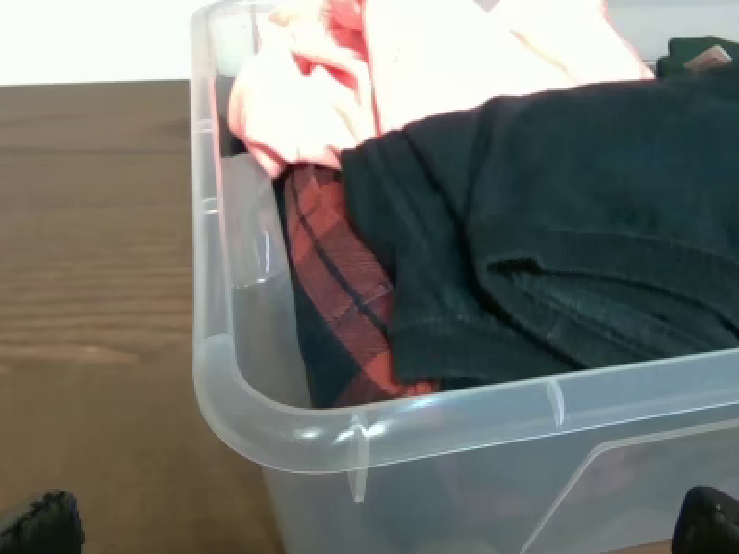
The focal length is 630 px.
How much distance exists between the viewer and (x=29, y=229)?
1.283 ft

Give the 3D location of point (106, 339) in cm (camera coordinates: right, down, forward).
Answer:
(-13.6, 3.2, 32.0)

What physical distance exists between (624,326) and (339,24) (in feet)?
0.601

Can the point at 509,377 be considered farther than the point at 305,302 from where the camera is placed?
No

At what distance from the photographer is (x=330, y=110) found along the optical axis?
25.3 cm

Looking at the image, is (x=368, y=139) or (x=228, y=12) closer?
(x=368, y=139)

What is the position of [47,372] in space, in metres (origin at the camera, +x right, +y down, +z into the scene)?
(-0.158, 0.047, 0.302)

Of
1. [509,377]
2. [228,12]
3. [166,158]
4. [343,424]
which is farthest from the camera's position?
[166,158]

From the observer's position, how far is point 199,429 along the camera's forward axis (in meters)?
0.280

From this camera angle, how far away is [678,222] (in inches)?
7.16

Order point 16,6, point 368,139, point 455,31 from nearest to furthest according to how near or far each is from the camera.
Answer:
point 368,139, point 455,31, point 16,6

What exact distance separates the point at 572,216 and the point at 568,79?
10.6 cm

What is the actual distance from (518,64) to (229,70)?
0.147 m

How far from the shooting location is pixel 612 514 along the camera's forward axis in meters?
0.205

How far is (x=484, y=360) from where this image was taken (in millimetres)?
181

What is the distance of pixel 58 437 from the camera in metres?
0.273

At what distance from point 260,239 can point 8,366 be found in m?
0.170

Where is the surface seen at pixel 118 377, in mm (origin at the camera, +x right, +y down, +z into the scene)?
(-122, 49, 301)

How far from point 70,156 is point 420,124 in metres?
0.341

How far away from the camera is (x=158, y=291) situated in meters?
0.351

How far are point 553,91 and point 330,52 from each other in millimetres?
99

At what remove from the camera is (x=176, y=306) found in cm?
34.2

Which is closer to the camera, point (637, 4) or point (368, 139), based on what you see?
point (368, 139)
